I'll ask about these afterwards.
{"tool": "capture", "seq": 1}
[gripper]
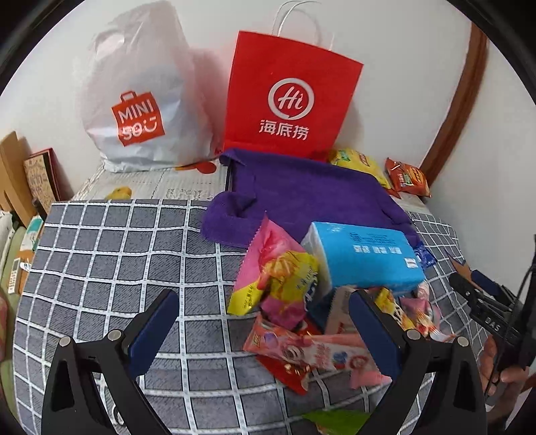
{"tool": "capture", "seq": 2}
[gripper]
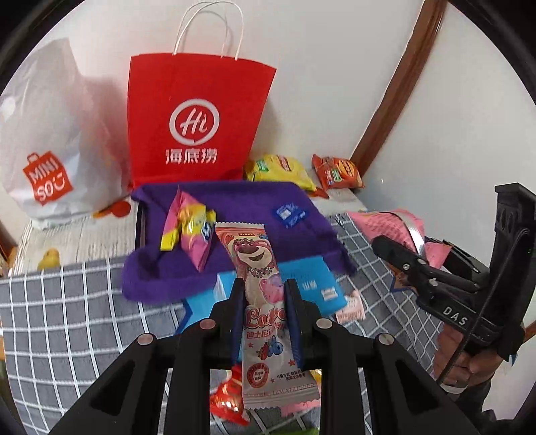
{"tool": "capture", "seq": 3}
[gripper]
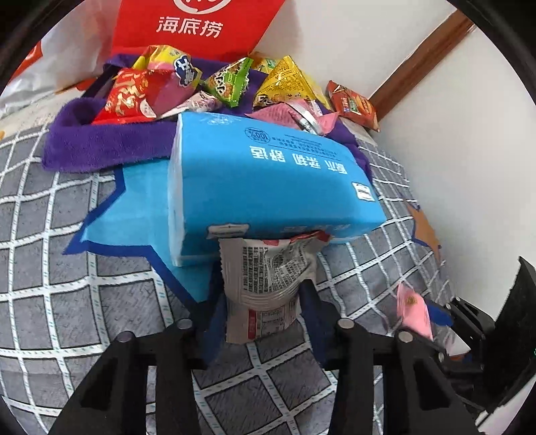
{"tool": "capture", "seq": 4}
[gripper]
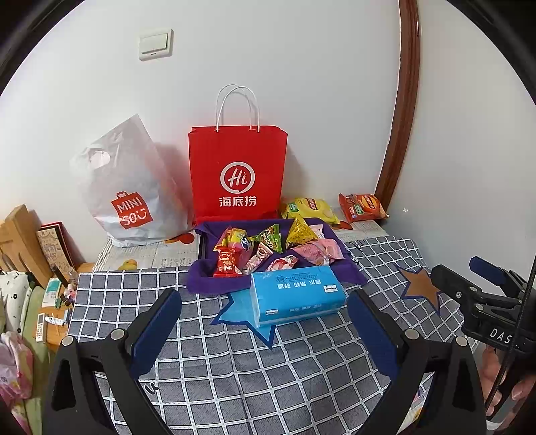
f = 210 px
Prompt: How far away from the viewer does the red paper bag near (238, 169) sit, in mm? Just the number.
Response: 475

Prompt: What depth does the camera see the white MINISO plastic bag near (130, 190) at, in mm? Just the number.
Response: 386

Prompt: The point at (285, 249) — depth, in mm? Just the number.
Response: 502

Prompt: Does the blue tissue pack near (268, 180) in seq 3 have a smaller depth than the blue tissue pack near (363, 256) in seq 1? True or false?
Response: True

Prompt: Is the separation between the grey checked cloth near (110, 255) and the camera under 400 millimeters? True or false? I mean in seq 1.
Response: True

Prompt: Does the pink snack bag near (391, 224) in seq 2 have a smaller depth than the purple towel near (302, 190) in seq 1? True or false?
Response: True

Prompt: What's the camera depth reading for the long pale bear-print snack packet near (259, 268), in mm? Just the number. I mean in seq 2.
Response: 112

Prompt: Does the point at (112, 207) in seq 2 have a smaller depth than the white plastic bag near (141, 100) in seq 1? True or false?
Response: False

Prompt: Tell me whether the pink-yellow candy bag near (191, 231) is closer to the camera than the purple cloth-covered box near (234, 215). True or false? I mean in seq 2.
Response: True

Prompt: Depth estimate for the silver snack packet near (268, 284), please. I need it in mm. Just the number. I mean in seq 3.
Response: 98

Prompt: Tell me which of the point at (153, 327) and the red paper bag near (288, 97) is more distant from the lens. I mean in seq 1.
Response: red paper bag near (288, 97)

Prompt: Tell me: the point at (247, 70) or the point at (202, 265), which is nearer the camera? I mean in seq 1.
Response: point at (202, 265)

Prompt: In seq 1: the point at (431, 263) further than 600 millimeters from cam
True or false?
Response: False

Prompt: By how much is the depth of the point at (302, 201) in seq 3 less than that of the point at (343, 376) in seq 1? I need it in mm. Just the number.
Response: 53

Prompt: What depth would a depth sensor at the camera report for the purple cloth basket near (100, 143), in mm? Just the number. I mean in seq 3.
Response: 99

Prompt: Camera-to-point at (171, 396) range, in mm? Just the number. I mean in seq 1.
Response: 121

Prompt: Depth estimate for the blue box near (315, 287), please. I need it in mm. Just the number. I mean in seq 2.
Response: 250

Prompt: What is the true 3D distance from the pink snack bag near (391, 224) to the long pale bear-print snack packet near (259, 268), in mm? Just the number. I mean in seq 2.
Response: 117

